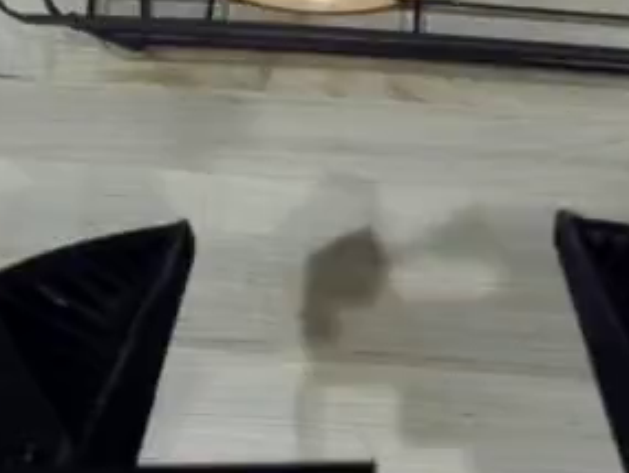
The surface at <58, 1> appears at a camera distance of 17 inches.
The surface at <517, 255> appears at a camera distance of 16 inches.
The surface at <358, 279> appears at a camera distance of 16 inches.
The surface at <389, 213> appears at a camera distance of 16 inches.
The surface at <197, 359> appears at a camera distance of 17 inches.
